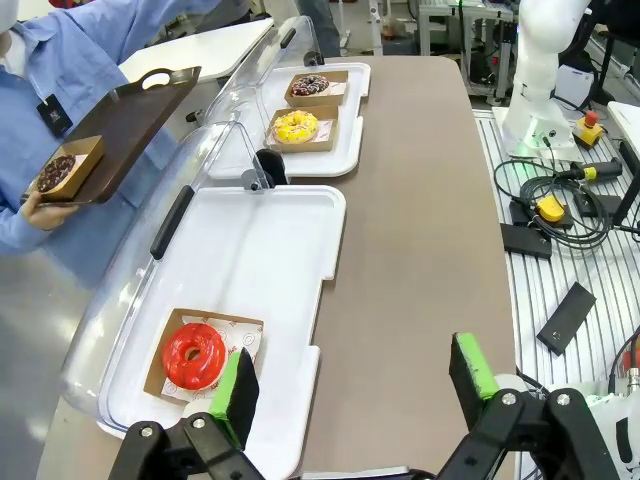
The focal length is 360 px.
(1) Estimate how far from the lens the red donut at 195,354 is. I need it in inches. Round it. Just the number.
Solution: 17
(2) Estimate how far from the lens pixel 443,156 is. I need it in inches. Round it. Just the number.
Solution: 27
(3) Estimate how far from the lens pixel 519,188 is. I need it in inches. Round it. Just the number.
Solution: 32
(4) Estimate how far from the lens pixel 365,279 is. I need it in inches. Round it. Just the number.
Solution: 20
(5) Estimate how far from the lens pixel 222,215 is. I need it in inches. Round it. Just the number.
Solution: 23
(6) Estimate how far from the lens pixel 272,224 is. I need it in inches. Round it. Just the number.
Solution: 23
